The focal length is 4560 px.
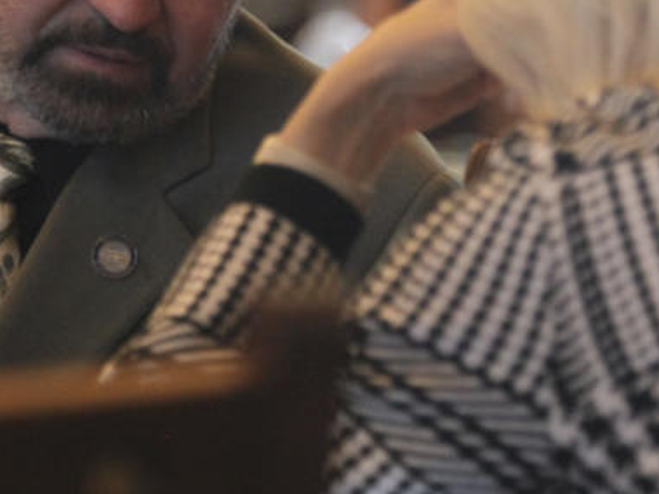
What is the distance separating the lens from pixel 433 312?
112 inches

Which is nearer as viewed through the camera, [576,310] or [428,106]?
[576,310]

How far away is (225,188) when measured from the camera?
13.8ft

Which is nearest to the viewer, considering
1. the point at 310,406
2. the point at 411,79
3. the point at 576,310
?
the point at 310,406

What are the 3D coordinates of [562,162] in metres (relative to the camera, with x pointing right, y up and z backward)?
(0.15, 0.05, -2.85)

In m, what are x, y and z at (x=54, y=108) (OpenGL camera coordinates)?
(-0.25, 0.12, -4.12)

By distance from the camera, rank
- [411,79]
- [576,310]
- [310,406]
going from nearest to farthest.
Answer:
1. [310,406]
2. [576,310]
3. [411,79]

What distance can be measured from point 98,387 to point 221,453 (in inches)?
2.0

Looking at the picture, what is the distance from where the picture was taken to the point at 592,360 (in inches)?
111

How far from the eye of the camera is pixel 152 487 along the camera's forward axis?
63.8 inches

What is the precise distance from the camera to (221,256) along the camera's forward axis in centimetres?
322

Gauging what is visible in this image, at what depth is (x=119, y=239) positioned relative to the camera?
4.06m

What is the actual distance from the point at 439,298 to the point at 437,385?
6 centimetres

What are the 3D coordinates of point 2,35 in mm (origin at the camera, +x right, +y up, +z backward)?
(-297, 192, -4147)

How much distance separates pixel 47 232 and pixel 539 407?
1.24m

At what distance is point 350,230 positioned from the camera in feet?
10.9

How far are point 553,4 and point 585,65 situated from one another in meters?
0.05

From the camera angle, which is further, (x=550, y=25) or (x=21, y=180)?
(x=21, y=180)

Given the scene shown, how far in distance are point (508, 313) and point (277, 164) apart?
0.51 meters

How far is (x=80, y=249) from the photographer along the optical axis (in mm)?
4019

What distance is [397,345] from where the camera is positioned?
2.89 metres

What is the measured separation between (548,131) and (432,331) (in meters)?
0.16

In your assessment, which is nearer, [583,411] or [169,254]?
[583,411]
